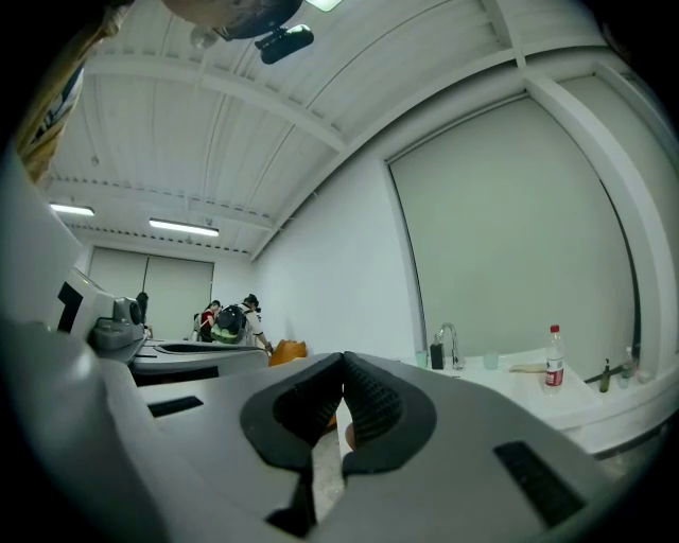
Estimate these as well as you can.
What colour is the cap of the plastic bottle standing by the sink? Red.
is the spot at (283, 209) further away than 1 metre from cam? yes
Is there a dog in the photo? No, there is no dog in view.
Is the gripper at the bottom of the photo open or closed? The gripper is closed, with its fingertips together.
